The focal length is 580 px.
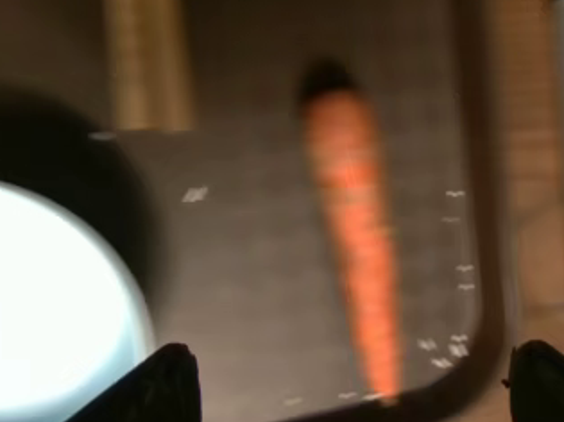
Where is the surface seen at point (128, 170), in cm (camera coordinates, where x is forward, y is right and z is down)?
(23.1, -5.8, -1.6)

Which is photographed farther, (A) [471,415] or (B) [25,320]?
(A) [471,415]

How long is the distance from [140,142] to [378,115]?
9.6 cm

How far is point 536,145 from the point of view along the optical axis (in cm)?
25.6

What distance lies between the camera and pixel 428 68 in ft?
0.792

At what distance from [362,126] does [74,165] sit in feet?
0.359

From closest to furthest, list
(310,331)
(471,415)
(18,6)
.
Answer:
(18,6)
(310,331)
(471,415)

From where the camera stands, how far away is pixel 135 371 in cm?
8.6

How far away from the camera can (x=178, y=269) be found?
0.240m

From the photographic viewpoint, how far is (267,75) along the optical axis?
0.764ft

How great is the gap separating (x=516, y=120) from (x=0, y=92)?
211 millimetres

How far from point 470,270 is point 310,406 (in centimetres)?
9.2

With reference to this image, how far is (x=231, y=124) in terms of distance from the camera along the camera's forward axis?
234 millimetres

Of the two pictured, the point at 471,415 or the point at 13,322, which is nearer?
the point at 13,322

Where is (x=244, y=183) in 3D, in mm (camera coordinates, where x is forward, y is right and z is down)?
(238, -15, -12)

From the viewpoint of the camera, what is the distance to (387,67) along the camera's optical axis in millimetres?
239

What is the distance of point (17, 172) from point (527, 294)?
8.81 inches

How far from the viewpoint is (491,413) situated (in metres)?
0.274

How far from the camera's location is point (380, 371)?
24.3 cm

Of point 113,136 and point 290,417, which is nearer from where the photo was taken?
point 113,136

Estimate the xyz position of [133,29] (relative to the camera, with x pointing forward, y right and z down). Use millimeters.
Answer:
(164, -41, -51)

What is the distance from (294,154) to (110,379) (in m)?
0.114

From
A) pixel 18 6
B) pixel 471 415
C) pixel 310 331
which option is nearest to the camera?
pixel 18 6
